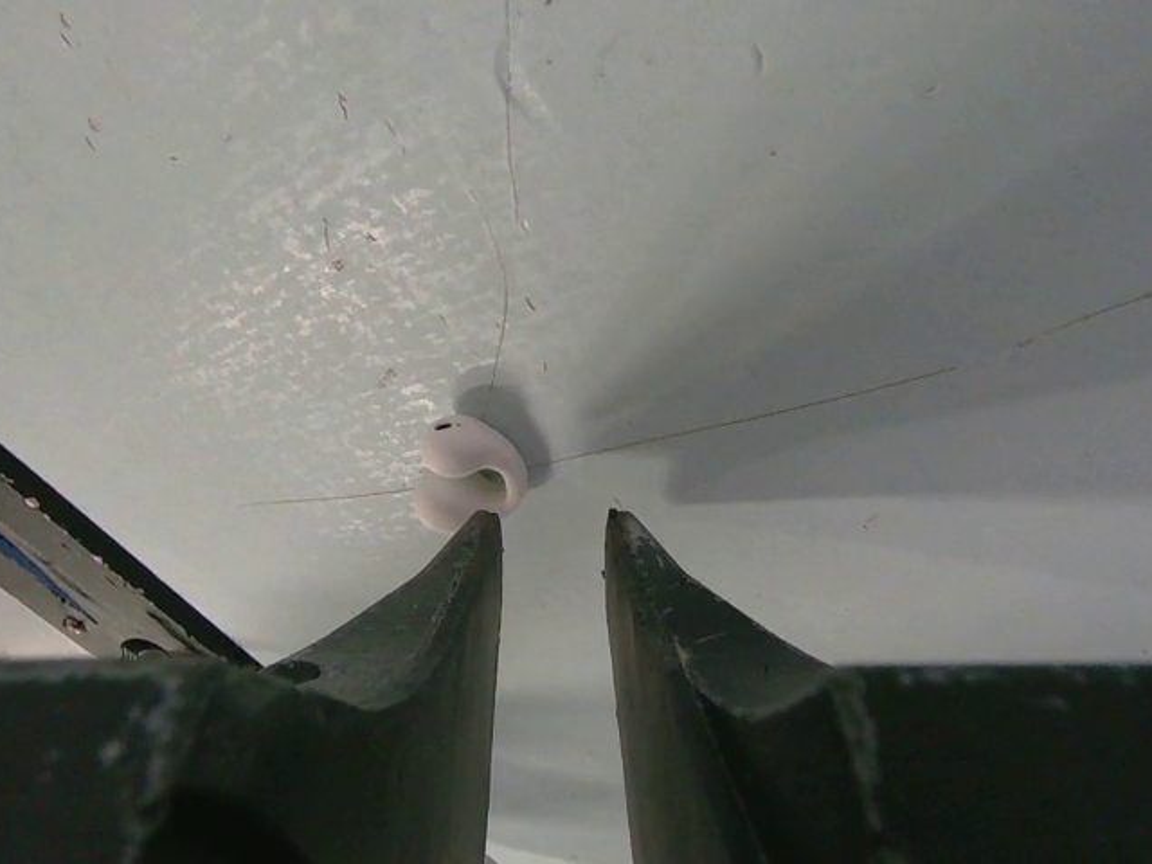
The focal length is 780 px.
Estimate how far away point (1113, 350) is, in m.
0.098
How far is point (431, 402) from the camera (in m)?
0.158
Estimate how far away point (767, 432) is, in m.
0.130
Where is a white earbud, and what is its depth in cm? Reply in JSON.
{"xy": [467, 472], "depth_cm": 15.6}
